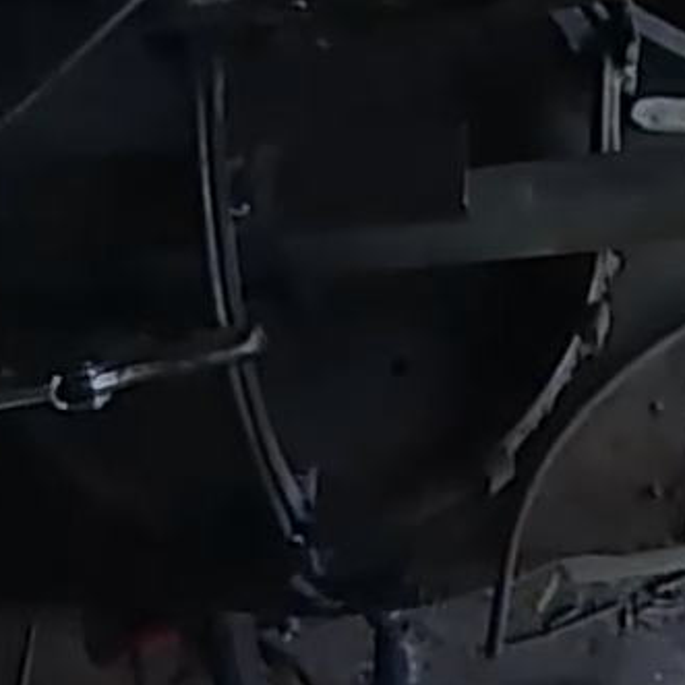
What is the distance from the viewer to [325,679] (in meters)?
1.28

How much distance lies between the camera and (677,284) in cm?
48.8

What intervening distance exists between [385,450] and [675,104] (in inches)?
6.45

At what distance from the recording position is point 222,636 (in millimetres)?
959

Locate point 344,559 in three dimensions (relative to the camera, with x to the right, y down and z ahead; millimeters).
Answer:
(1, 74, 491)

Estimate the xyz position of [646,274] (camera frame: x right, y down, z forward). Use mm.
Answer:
(107, -24, 491)

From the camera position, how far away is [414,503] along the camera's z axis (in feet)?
1.64

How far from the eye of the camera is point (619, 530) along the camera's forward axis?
459 millimetres

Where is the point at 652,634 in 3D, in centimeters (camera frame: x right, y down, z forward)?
(27.8, 26.0, 126.2)

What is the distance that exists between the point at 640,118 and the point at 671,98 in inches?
0.58

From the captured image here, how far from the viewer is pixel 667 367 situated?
479 mm

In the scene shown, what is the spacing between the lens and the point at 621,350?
0.48 m

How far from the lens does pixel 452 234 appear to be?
46.5 centimetres

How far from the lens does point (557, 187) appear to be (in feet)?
1.50
